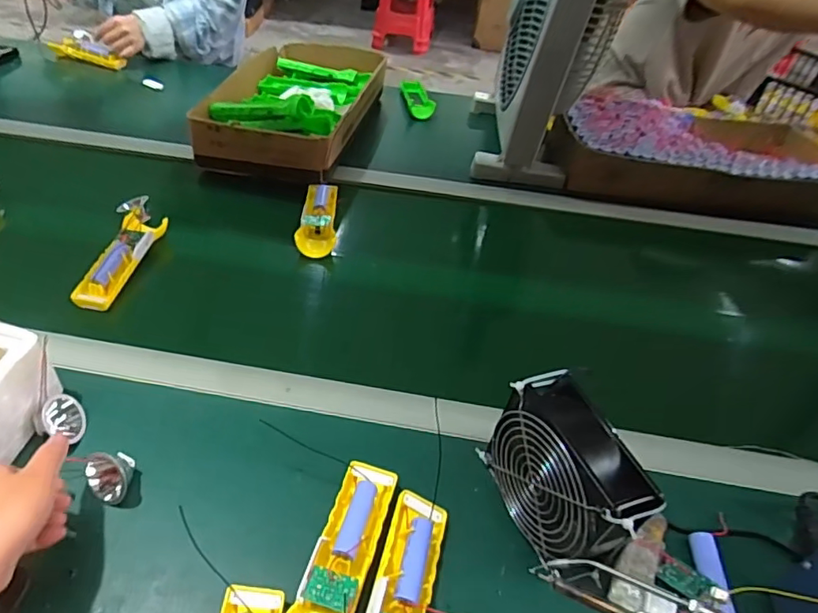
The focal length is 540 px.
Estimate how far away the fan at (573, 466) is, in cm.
42.2
